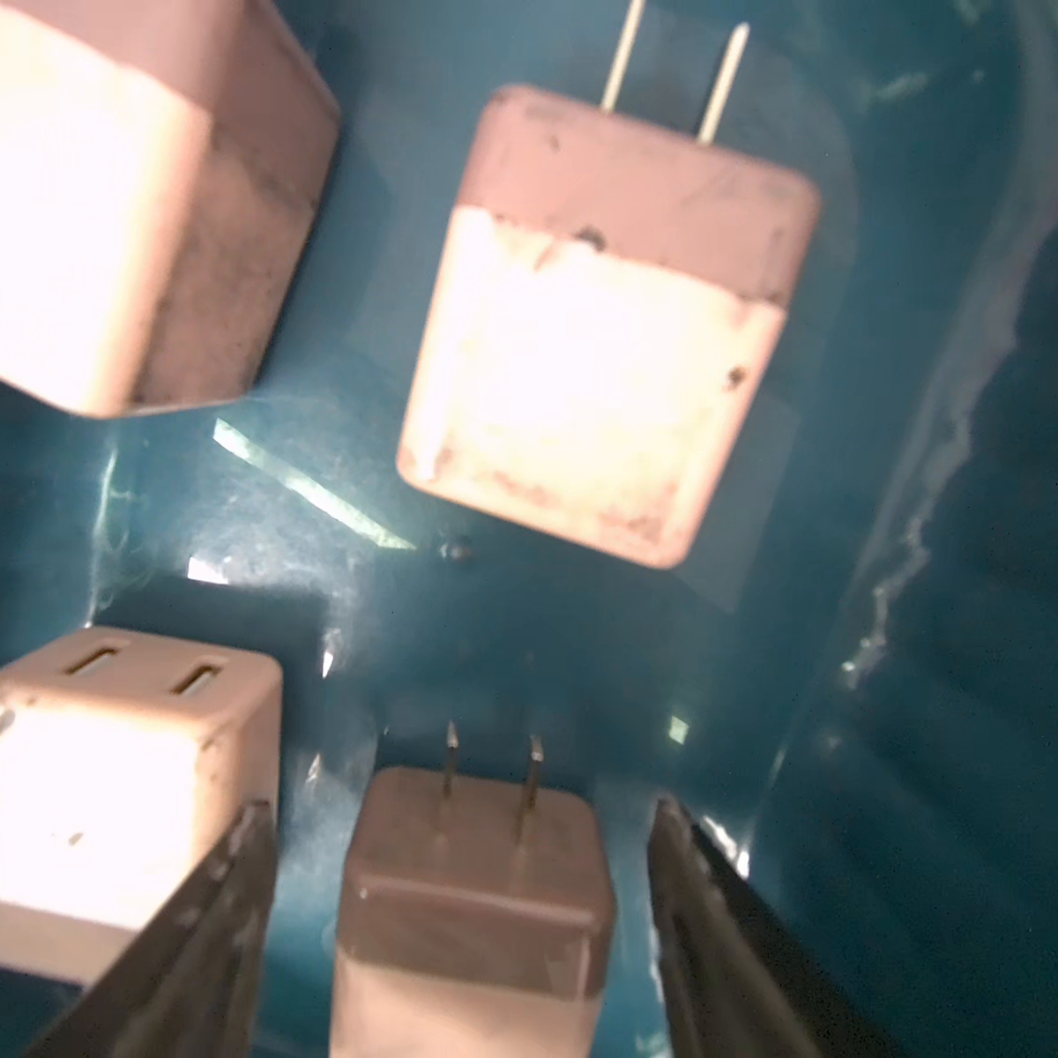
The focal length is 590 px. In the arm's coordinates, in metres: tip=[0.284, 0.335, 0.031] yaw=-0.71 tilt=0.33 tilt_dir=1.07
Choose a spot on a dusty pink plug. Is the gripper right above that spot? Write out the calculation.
Dusty pink plug: at (473, 878)
Spot straight below the gripper: (471, 856)
Offset right in the picture ≈ 0.001 m
Offset up in the picture ≈ 0.002 m
Picture right, in the arm's axes = (cos(yaw), sin(yaw)) = (cos(-0.71), sin(-0.71)) = (0.758, -0.652)
Picture up, in the arm's axes = (-sin(yaw), cos(yaw)) = (0.652, 0.758)
Move = offset right × picture right + offset up × picture up = 0.001 × (0.758, -0.652) + 0.002 × (0.652, 0.758) = (0.002, 0.001) m
New position = tip + move = (0.284, 0.335) + (0.002, 0.001) = (0.286, 0.336) m
Length of the move = √(0.002² + 0.001²) = 0.002 m
Lined up (within 0.02 m)? 0.002 < 0.02, so yes
